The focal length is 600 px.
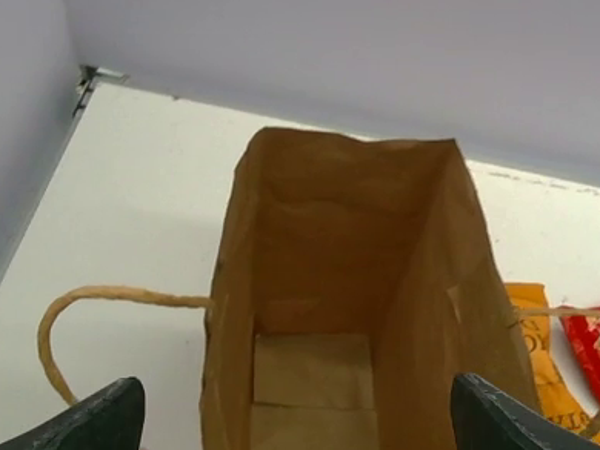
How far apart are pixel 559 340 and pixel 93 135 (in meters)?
0.542

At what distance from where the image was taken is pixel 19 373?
505mm

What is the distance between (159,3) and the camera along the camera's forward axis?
67.7 centimetres

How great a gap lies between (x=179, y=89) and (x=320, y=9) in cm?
20.4

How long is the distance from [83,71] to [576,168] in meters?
0.621

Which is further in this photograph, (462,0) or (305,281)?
(462,0)

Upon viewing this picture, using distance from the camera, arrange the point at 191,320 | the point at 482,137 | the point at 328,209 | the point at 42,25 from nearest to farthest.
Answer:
the point at 328,209 → the point at 191,320 → the point at 42,25 → the point at 482,137

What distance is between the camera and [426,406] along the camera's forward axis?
0.379m

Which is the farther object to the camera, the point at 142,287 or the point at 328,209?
the point at 142,287

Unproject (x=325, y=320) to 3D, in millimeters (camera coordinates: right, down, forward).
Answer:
(23, 87, 537)

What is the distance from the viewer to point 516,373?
0.274 metres

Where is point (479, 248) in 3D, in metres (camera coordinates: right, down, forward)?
(0.100, 0.013, 0.331)

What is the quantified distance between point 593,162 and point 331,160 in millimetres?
508

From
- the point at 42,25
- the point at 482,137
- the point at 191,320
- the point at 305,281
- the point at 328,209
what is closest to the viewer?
the point at 328,209

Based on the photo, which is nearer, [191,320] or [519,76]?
[191,320]

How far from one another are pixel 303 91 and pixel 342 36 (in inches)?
3.48

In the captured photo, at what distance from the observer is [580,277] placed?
64.8 centimetres

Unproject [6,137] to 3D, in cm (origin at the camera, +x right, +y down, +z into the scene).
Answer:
(-28.9, -8.5, 61.5)

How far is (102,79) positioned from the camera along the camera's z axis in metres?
0.744

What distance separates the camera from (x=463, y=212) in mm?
350

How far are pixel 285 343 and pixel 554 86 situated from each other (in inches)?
16.52

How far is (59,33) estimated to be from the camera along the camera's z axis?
697 mm

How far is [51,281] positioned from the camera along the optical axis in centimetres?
56.2
